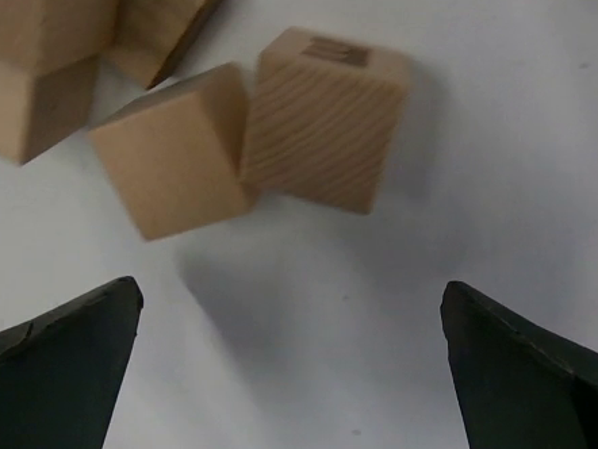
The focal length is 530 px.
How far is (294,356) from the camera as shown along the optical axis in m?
0.181

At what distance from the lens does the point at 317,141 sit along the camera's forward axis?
111mm

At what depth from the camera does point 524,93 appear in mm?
126

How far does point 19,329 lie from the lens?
105 mm

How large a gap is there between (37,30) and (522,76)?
0.104 metres

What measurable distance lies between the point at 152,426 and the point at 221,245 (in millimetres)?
96

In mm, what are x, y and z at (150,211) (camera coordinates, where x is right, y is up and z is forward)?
(-35, 3, 126)

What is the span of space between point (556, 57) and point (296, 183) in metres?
0.067

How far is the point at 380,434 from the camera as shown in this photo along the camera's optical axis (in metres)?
0.192

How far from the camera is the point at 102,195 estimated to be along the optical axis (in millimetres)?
161

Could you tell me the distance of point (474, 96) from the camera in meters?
0.129

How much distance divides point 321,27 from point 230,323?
99mm

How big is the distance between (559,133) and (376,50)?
50mm

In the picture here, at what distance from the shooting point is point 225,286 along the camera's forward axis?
0.560 feet

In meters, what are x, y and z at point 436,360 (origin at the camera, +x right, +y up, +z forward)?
(0.044, -0.044, 0.171)

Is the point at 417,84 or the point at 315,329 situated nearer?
the point at 417,84

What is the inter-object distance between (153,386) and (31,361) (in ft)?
0.366

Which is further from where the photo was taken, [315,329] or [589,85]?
[315,329]

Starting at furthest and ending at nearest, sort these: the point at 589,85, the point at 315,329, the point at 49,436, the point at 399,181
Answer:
the point at 315,329 → the point at 399,181 → the point at 589,85 → the point at 49,436

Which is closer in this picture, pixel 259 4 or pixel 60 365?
pixel 60 365

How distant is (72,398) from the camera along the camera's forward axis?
11.1 cm

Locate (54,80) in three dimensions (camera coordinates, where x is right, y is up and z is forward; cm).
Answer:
(-5.6, 3.3, 12.3)

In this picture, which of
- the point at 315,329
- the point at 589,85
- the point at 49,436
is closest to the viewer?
the point at 49,436
